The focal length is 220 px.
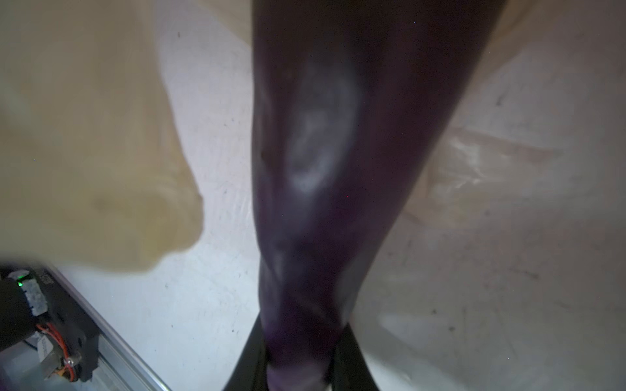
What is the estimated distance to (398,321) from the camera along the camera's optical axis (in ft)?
0.291

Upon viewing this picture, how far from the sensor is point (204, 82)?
4.09 inches

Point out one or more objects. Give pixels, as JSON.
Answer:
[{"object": "dark purple toy eggplant", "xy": [321, 152]}]

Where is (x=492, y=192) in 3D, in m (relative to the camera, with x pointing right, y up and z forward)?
(0.061, 0.001, 0.069)

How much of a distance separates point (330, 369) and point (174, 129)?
0.126 m

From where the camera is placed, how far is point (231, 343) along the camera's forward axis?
0.434ft

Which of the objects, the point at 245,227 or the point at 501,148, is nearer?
the point at 501,148

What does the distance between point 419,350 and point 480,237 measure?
49 mm

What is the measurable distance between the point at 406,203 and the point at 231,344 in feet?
0.413

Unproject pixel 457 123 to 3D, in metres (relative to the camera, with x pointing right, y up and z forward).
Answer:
(0.050, 0.021, 0.070)

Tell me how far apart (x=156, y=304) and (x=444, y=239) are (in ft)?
0.610

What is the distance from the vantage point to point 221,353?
138 mm

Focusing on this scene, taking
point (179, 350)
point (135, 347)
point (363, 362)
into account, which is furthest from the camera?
point (135, 347)

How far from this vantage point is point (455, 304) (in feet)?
0.259

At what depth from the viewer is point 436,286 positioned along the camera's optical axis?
81 mm

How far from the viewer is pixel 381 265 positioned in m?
0.088

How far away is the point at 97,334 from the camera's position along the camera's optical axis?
209 millimetres

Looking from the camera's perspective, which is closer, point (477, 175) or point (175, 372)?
point (477, 175)
